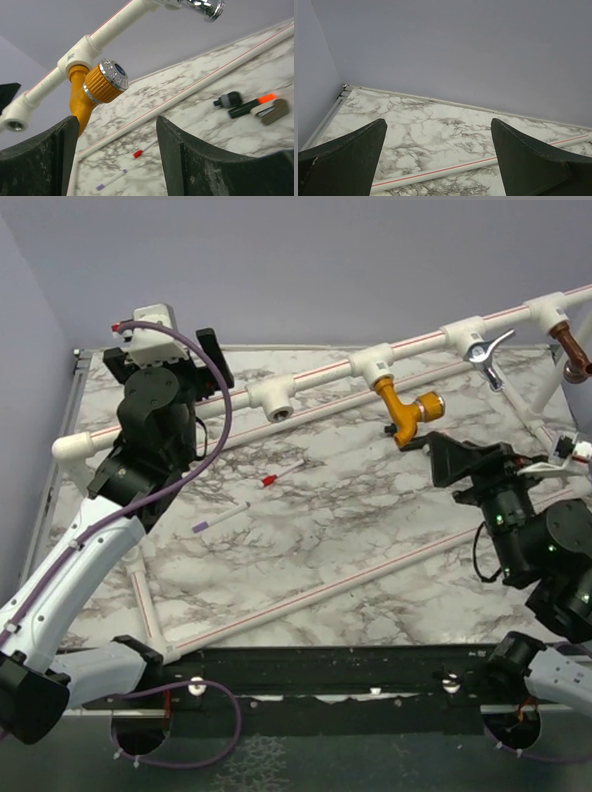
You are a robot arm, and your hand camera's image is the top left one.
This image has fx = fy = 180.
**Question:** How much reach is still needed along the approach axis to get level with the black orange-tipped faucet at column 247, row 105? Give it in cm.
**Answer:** About 18.1 centimetres

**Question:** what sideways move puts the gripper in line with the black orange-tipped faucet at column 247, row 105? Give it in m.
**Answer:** Right by 0.307 metres

